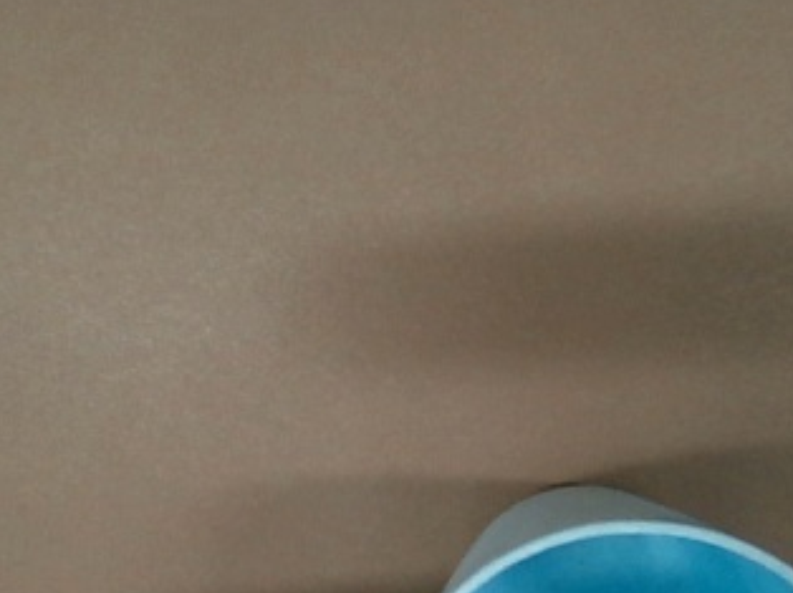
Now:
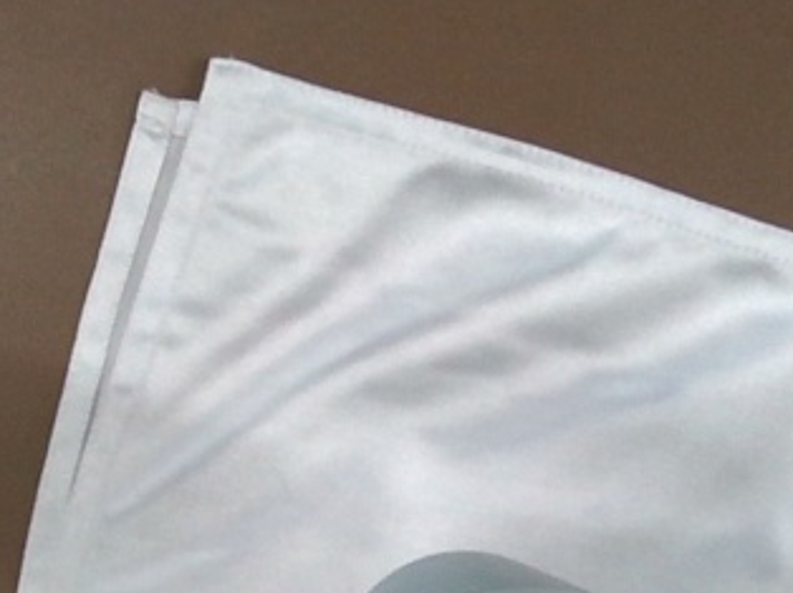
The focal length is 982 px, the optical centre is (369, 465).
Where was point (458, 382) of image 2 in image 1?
out of view
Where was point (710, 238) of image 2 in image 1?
out of view
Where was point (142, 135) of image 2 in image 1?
out of view
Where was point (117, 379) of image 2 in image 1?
out of view
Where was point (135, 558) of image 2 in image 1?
out of view
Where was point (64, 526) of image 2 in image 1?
out of view
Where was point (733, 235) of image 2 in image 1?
out of view
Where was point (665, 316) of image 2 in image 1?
out of view
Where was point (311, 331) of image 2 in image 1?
out of view
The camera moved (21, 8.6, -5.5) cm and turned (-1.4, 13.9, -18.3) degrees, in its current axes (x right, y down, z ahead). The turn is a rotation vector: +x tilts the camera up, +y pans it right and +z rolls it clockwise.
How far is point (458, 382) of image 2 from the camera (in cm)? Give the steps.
In image 1: out of view, so can't triangulate
Depth by eye ≈ 31.7 cm
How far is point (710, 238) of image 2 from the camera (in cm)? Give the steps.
In image 1: out of view, so can't triangulate
Depth by eye ≈ 31.5 cm
